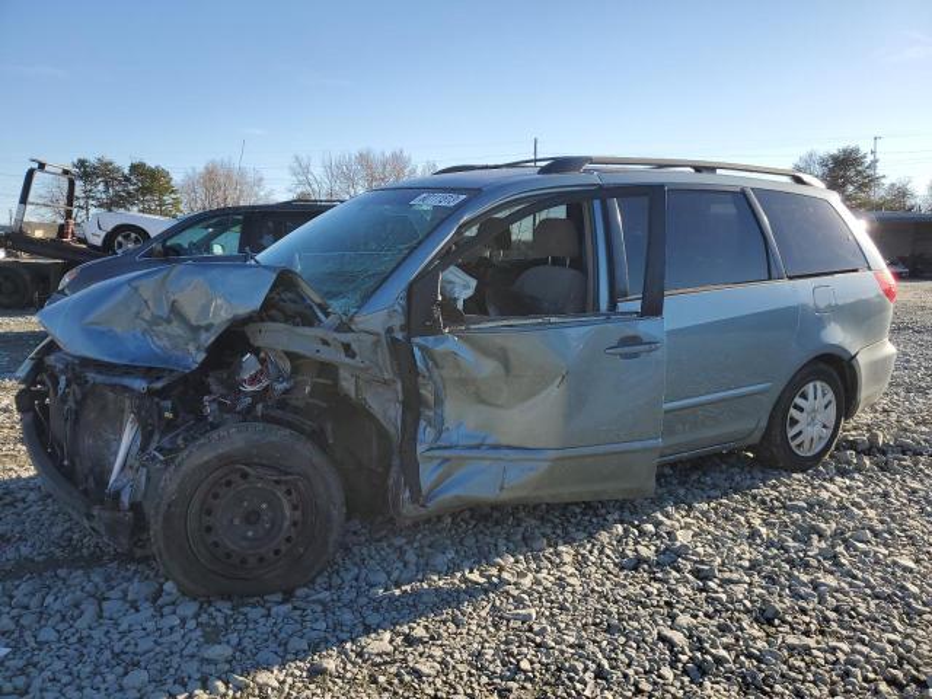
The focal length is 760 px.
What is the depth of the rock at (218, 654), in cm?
285.0
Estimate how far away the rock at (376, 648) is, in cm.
291.2
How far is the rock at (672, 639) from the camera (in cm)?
302.3
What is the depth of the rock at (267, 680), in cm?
270.9
